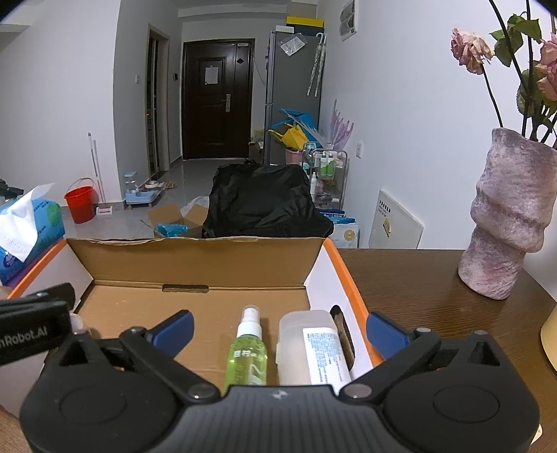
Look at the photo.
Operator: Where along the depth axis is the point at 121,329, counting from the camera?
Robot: roughly 23.5 cm
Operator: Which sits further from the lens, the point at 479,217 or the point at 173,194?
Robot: the point at 173,194
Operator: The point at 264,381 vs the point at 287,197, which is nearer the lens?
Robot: the point at 264,381
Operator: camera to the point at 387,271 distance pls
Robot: roughly 36.3 cm
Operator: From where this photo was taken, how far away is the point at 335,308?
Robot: roughly 22.6 cm
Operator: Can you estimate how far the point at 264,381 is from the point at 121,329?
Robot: roughly 17.0 cm
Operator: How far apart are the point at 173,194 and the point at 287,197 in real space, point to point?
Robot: roughly 191.4 cm
